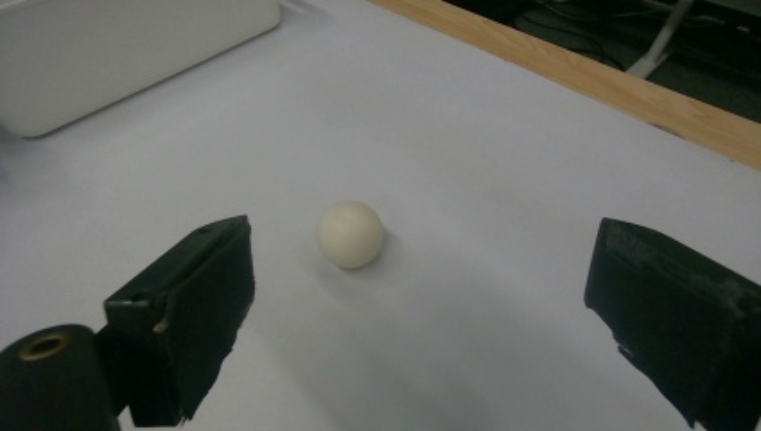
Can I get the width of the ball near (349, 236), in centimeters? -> 3.8 cm
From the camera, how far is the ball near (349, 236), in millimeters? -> 219 mm
